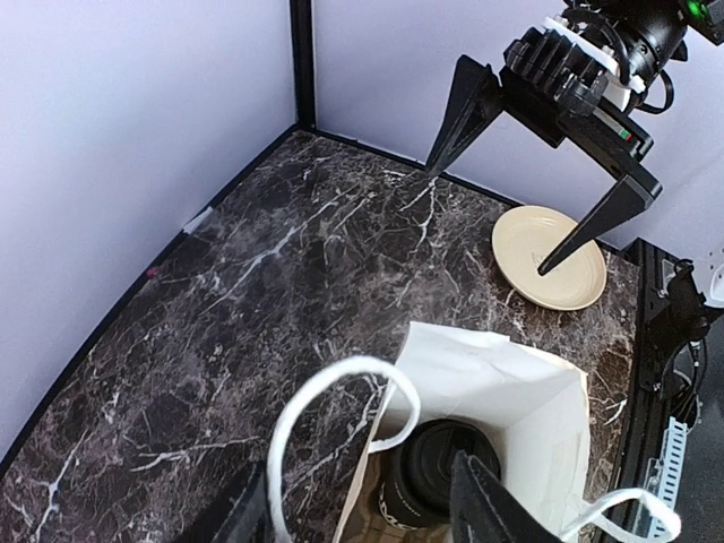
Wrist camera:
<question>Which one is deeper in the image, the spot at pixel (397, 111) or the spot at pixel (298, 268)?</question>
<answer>For the spot at pixel (298, 268) versus the spot at pixel (397, 111), the deeper object is the spot at pixel (397, 111).</answer>
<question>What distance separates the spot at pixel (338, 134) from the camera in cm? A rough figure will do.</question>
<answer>In this image, the depth of the spot at pixel (338, 134) is roughly 81 centimetres.</answer>
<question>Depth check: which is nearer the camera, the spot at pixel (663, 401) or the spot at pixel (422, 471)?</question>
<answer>Between the spot at pixel (663, 401) and the spot at pixel (422, 471), the one more in the foreground is the spot at pixel (422, 471).</answer>
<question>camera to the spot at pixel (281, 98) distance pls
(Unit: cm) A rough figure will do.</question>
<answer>The depth of the spot at pixel (281, 98) is 70 centimetres.</answer>
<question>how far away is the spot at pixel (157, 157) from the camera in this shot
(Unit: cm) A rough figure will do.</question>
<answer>In camera coordinates, the spot at pixel (157, 157) has a depth of 50 centimetres.</answer>
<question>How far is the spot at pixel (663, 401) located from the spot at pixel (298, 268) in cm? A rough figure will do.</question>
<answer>The real-world distance between the spot at pixel (663, 401) and the spot at pixel (298, 268) is approximately 58 centimetres.</answer>
